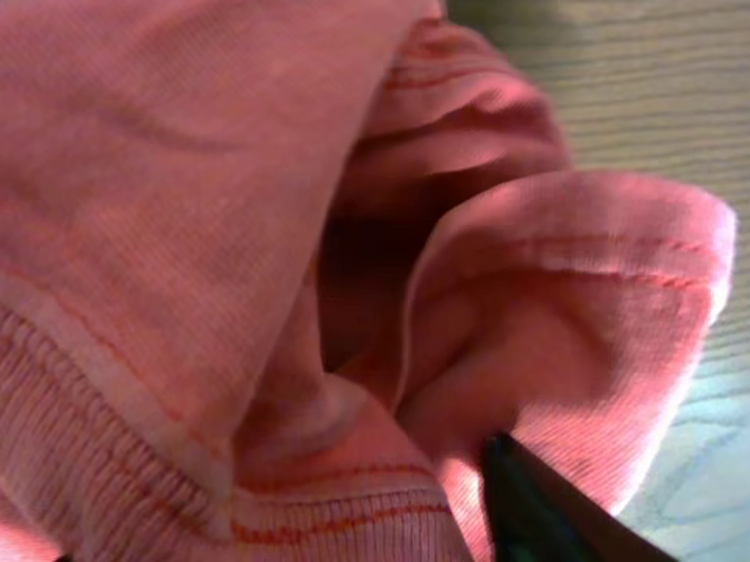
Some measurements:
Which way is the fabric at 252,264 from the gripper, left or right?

left

